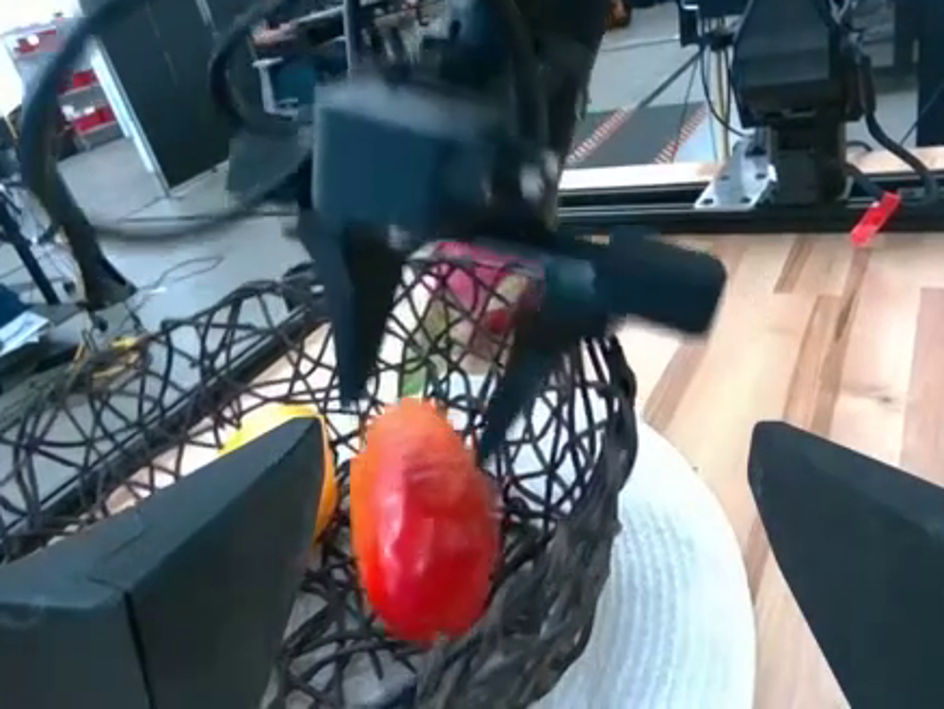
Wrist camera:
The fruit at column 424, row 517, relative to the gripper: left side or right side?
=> left
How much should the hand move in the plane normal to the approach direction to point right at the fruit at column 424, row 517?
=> 0.031 m left, 0.103 m down
